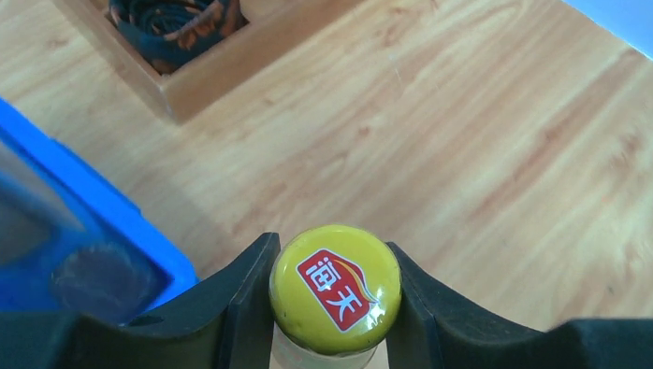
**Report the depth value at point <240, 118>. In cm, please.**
33.5 centimetres

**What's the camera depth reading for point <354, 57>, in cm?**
36.6 centimetres

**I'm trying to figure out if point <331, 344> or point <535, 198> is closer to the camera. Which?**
Point <331, 344>

